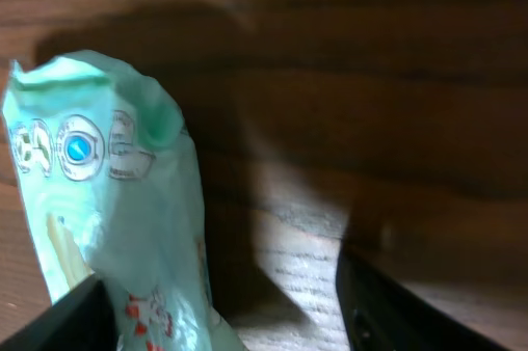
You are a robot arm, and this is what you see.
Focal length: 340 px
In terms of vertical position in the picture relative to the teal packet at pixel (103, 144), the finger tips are further down.
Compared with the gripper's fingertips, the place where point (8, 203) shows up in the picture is higher.
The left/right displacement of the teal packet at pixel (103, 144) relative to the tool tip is 2.6 cm to the left.
